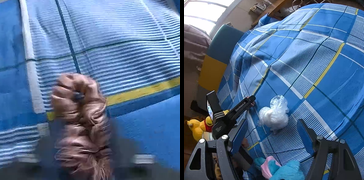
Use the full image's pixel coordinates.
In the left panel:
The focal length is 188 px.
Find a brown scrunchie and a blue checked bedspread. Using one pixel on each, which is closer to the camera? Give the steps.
Brown scrunchie: at (82, 126), depth ≈ 11.2 cm
Blue checked bedspread: at (162, 31), depth ≈ 17.6 cm
Depths: 11.2 < 17.6
Closer: brown scrunchie
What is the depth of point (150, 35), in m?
0.171
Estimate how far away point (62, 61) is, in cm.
15.0
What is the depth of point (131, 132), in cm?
12.7
